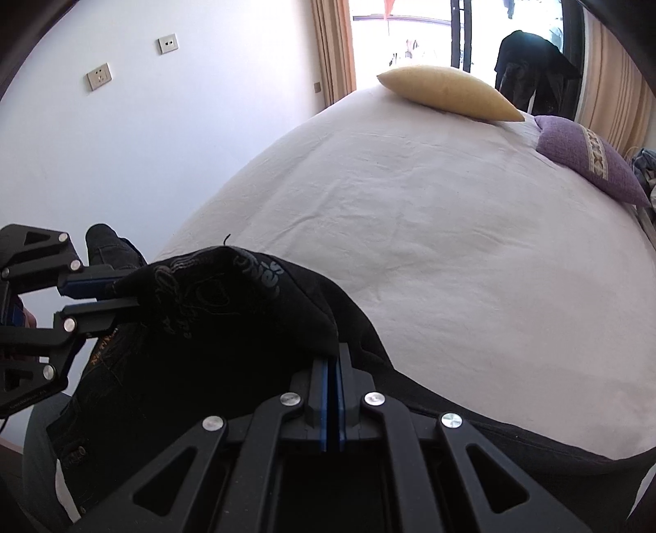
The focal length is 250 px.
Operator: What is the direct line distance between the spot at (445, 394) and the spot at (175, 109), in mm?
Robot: About 1311 mm.
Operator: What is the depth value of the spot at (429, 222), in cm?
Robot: About 32.2 cm.
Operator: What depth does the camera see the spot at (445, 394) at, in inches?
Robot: About 7.8 in.
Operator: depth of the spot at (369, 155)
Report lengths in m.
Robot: About 0.438 m.
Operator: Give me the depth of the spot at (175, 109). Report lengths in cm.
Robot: About 77.5 cm.
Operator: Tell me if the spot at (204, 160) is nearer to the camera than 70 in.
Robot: Yes.
